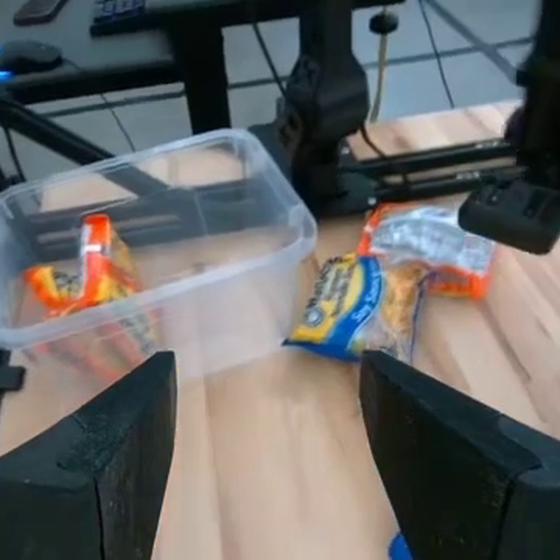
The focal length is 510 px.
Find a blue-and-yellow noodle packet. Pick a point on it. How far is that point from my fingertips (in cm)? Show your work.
Where the fingertips would meet: at (274, 368), depth ≈ 10.9 cm
Blue-and-yellow noodle packet: at (363, 308), depth ≈ 44.9 cm
Forward = object depth − fingertip depth = 44.9 − 10.9 = 34.0 cm
Right of the fingertips ≈ 11.2 cm
Down from the fingertips ≈ 0.5 cm
Total distance = √(forward² + right² + down²) = √(34.0² + 11.2² + 0.5²) = 35.8 cm
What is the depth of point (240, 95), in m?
2.58
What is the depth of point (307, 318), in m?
0.46
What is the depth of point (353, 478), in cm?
39.8
